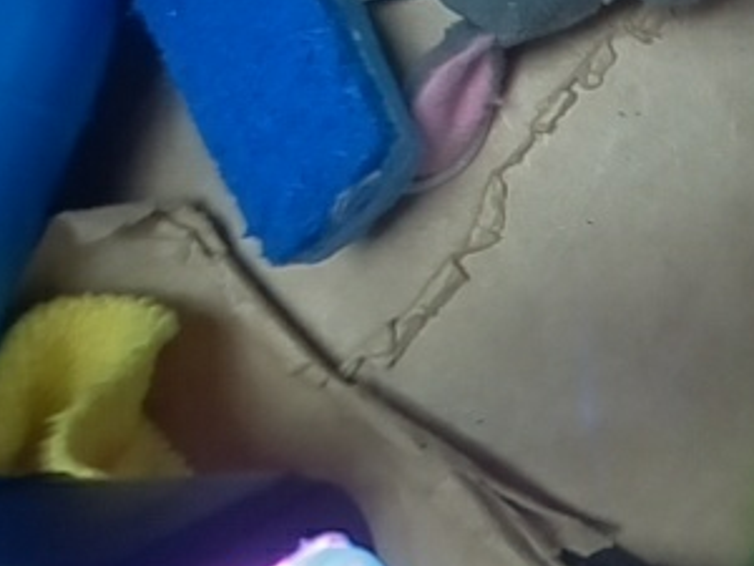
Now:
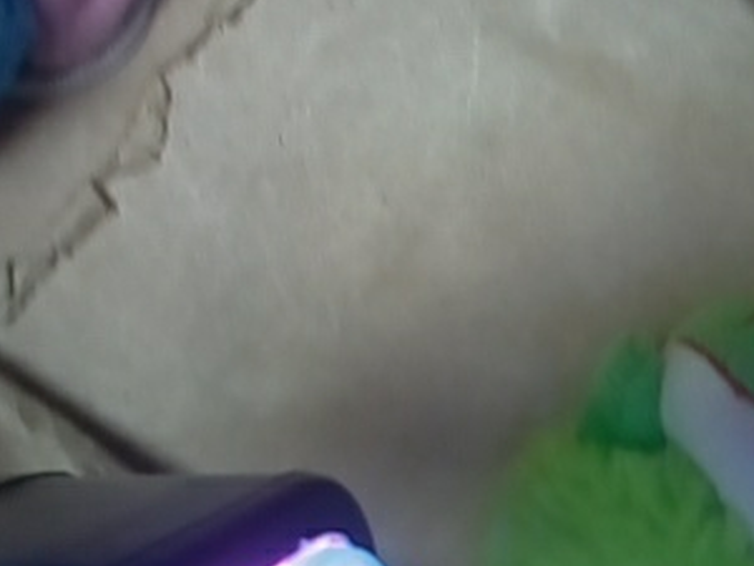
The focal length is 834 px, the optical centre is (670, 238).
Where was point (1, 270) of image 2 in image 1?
[386, 328]
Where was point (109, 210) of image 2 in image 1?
[465, 279]
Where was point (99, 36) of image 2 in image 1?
[458, 150]
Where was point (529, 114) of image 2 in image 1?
out of view
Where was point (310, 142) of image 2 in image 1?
[611, 221]
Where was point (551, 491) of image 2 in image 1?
out of view
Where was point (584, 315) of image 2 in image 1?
out of view
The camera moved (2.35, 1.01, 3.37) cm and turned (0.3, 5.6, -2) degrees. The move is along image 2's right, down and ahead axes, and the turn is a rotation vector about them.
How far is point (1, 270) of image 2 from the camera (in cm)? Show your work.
Same point in image 1: (386, 328)
Lens distortion: too large to triangulate
Depth ≈ 10.2 cm
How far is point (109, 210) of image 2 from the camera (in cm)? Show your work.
Same point in image 1: (465, 279)
Lens distortion: too large to triangulate
Depth ≈ 10.4 cm
